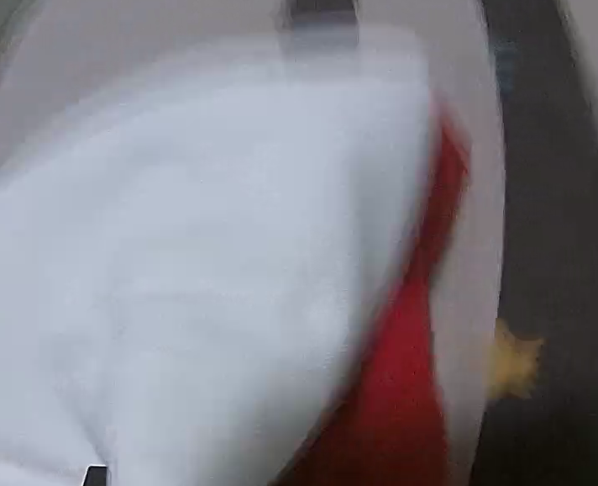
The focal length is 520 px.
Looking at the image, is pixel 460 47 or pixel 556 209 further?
pixel 460 47

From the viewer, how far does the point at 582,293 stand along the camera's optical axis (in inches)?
6.91

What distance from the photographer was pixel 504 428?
0.160 metres

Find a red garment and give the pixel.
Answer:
(396, 439)

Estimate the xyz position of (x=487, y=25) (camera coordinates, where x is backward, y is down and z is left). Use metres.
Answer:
(-0.277, -0.131, -0.119)

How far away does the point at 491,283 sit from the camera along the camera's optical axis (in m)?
0.193

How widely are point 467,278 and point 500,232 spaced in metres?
0.026

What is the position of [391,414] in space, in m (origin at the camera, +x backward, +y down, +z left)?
(-0.146, 0.049, -0.029)

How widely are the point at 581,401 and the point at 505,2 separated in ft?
0.791

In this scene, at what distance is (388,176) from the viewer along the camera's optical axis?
16.6 cm

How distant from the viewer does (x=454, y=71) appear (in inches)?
10.47

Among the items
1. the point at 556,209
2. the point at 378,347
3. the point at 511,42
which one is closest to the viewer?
the point at 378,347

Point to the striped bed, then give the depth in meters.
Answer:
(571,120), 0.219 meters

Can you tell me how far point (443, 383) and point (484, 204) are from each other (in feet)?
0.264

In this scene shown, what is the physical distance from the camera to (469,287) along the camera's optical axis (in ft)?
0.643

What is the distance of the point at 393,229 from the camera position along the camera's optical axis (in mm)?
163

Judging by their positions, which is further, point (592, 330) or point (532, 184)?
point (532, 184)

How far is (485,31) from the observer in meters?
0.275

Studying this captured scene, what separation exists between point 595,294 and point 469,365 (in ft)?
0.190
